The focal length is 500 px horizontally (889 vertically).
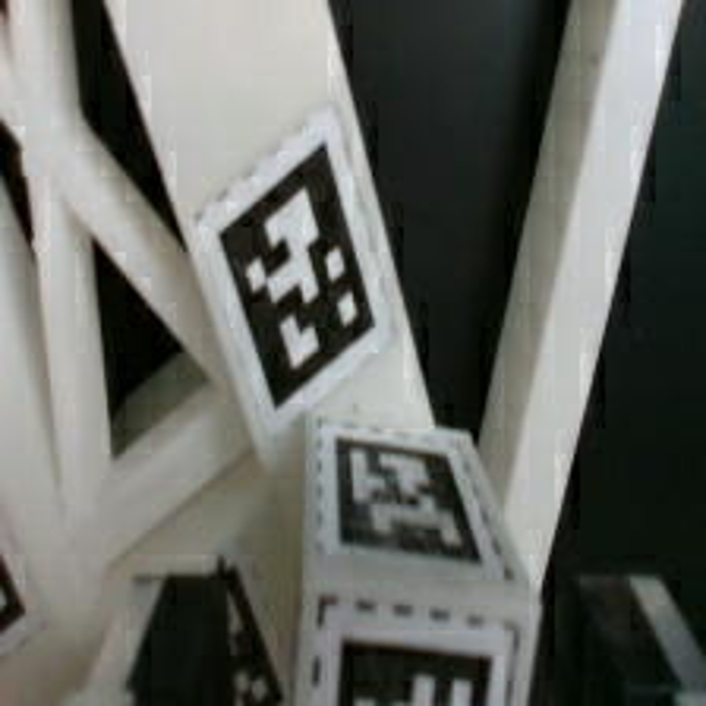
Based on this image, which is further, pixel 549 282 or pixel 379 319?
pixel 549 282

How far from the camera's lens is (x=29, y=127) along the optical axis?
0.084 metres

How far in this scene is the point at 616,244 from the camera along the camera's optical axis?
0.535 feet

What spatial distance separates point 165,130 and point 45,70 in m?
0.025

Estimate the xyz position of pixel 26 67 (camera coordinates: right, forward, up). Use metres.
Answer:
(-0.055, 0.083, 0.026)

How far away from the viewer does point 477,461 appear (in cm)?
7.7

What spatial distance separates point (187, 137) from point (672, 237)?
19.2 centimetres

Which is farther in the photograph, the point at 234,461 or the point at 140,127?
the point at 140,127

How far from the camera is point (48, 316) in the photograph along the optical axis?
0.088m

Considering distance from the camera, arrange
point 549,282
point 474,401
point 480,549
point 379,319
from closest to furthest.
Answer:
point 480,549 → point 379,319 → point 549,282 → point 474,401

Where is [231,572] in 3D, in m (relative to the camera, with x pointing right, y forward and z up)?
(-0.023, 0.092, -0.023)

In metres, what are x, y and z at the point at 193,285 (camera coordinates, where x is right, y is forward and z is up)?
(-0.030, 0.092, 0.006)

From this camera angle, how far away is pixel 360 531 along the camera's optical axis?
6.7 centimetres

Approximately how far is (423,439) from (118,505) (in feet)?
0.190

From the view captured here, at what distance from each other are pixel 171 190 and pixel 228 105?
0.48 inches

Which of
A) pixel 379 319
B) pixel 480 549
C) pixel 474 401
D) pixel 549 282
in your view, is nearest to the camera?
pixel 480 549

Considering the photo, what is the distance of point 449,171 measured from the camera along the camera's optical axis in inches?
7.19

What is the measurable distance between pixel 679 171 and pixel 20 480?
21.8cm

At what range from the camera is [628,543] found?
0.222 m

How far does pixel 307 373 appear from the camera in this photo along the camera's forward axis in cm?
8.7

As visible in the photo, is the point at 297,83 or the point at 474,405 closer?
the point at 297,83

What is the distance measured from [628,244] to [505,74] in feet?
0.211

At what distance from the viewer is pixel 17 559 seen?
9.2 cm
